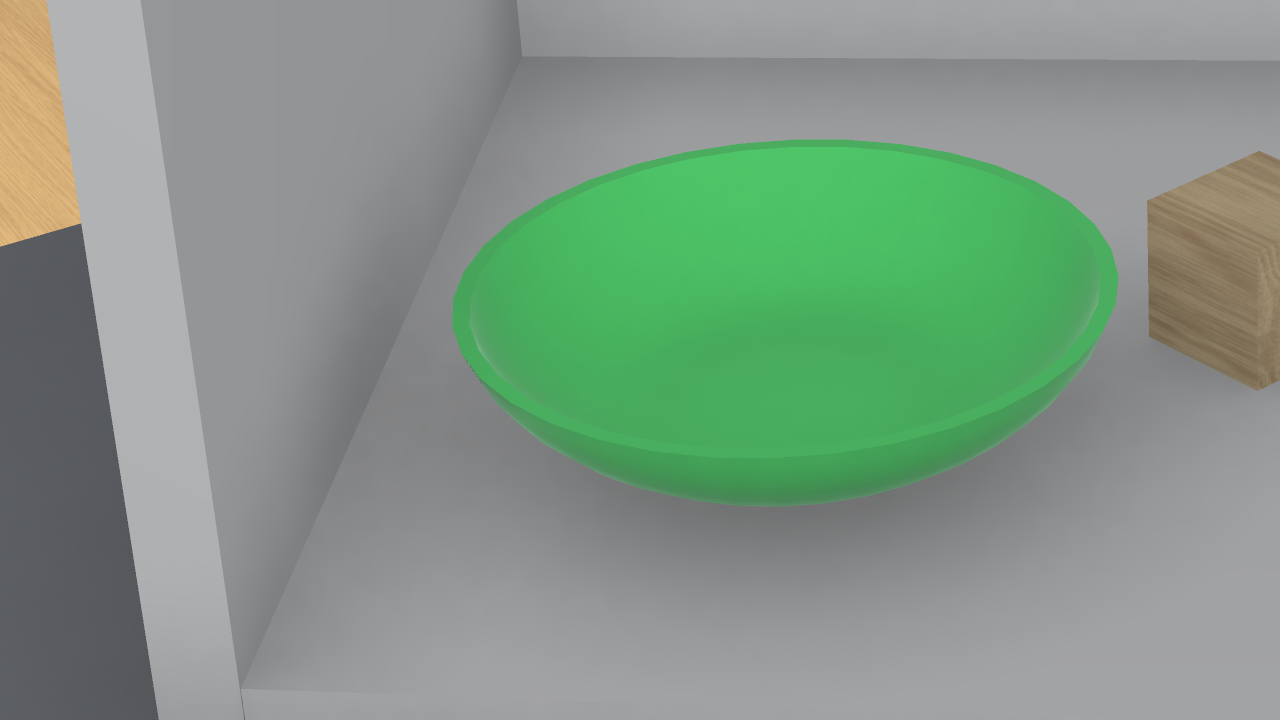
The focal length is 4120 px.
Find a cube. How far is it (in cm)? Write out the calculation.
Pixel: (1220, 269)
Edges: (1213, 171), (1213, 368)
Size in pixels = 368 − 171 = 197 px
Physical size ≈ 3.5 cm
Depth = focal length × physical size ÷ size in pixels = 4120 × 3.5 ÷ 197 = 73.2 cm
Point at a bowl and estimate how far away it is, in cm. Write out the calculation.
Pixel: (786, 317)
Edges: (452, 323), (1106, 323)
Size in pixels = 1106 − 452 = 654 px
Physical size ≈ 11.2 cm
Depth = focal length × physical size ÷ size in pixels = 4120 × 11.2 ÷ 654 = 70.6 cm
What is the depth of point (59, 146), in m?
2.862
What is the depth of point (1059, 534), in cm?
68.3
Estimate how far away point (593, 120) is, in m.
0.833
